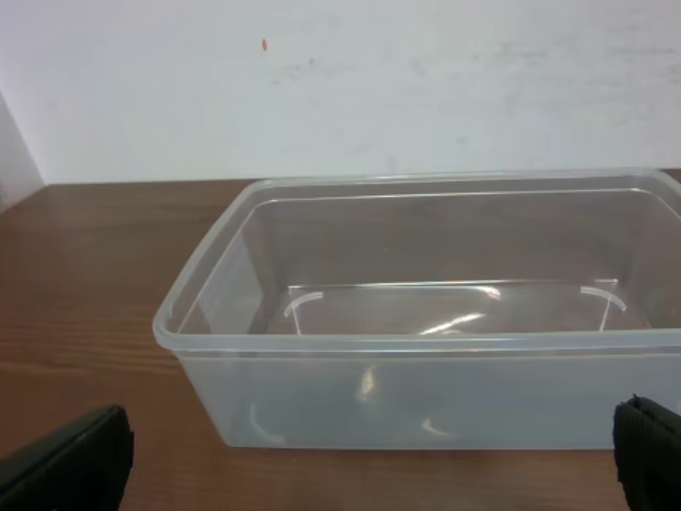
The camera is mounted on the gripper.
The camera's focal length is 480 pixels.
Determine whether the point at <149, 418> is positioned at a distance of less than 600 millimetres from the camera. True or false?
true

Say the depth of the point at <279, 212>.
It's 389 millimetres away.

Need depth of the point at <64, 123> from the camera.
633 millimetres or so.

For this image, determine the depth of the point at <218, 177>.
Maybe 642 millimetres.

